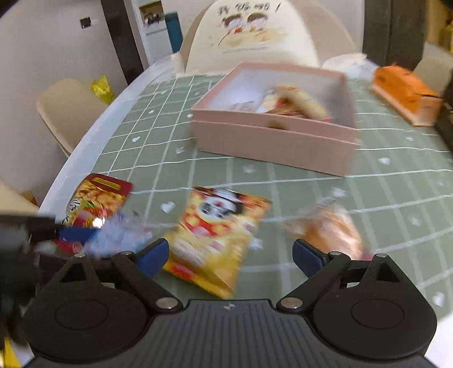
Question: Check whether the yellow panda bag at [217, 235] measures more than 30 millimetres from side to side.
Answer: Yes.

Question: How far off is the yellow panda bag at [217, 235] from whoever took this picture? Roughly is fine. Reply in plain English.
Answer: Seen from the camera, the yellow panda bag at [217, 235] lies at a depth of 18 centimetres.

